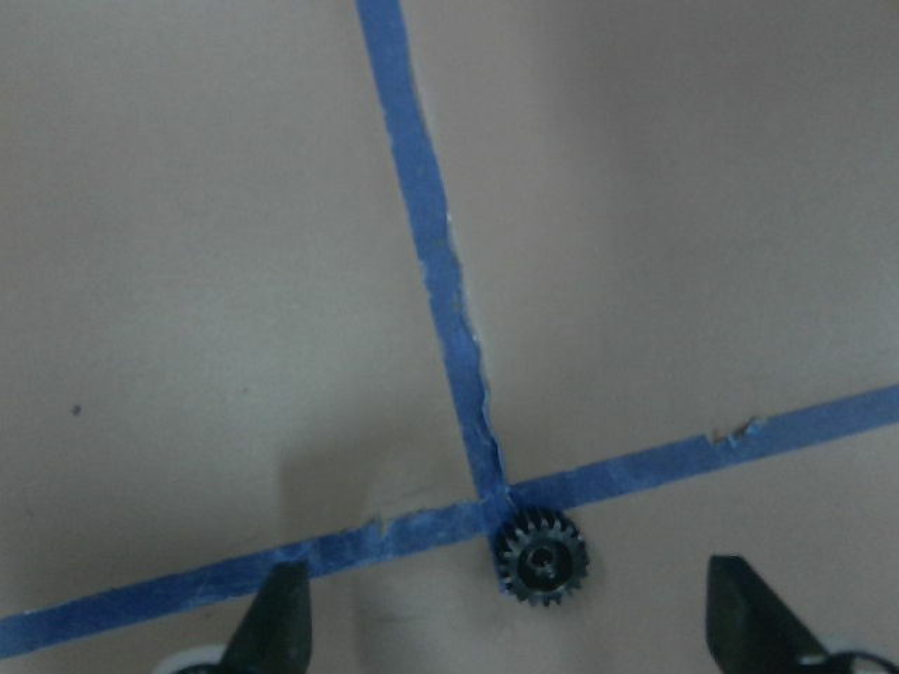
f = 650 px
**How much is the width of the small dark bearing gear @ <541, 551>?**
2.2 centimetres

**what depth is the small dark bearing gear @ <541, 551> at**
16.0 centimetres

